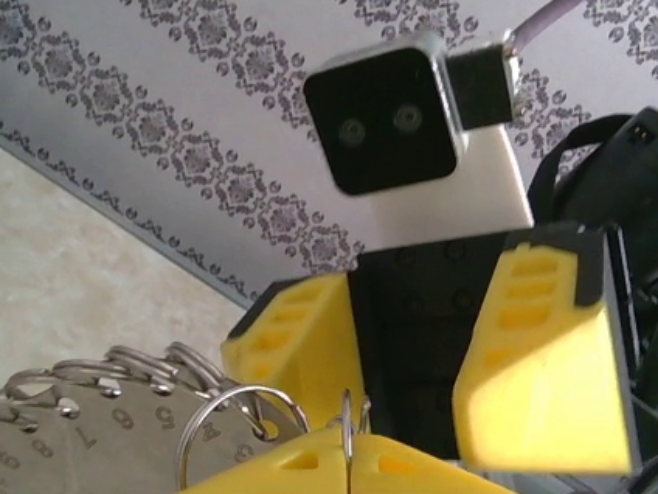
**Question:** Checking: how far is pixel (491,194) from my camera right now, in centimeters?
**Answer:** 19 cm

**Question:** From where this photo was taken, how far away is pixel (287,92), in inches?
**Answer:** 26 in

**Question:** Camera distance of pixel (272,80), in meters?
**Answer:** 0.65 m

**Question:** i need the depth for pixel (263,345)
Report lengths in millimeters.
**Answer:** 153 mm

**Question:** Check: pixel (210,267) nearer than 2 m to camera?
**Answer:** Yes

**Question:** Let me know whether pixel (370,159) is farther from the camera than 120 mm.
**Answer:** Yes

